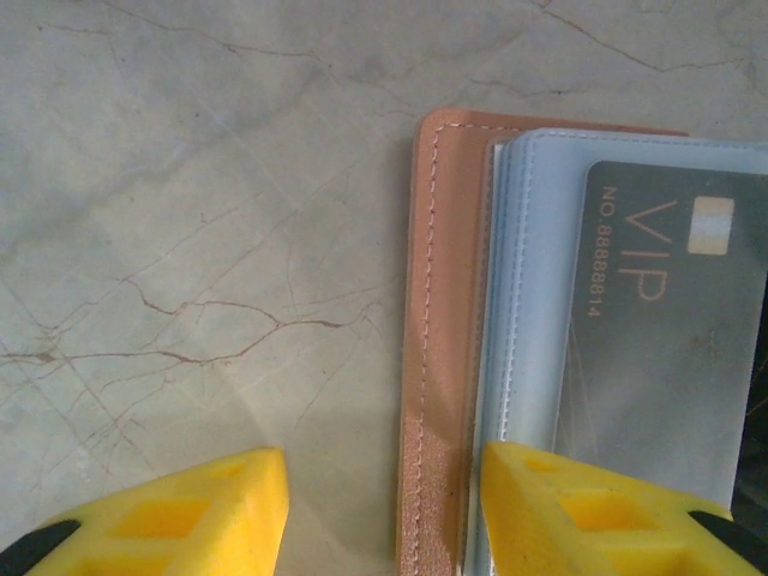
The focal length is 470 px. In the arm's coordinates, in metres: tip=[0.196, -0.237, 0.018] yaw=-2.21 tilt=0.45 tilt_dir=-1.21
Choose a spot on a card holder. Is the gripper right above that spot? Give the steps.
Card holder: at (439, 300)
Spot straight below the gripper: (376, 460)
Gap right in the image ≈ 0.011 m
Gap up in the image ≈ 0.033 m
Image right, in the arm's axes = (cos(yaw), sin(yaw)) = (cos(-2.21), sin(-2.21)) = (-0.597, -0.803)
Image up, in the arm's axes = (-sin(yaw), cos(yaw)) = (0.803, -0.597)
Move = gap right × image right + gap up × image up = 0.011 × (-0.597, -0.803) + 0.033 × (0.803, -0.597) = (0.020, -0.029) m
Target = tip + move = (0.196, -0.237) + (0.020, -0.029) = (0.216, -0.266) m
Distance to move = √(0.020² + (-0.029)²) = 0.035 m
Lined up (within 0.02 m)? 0.035 ≥ 0.02, so no
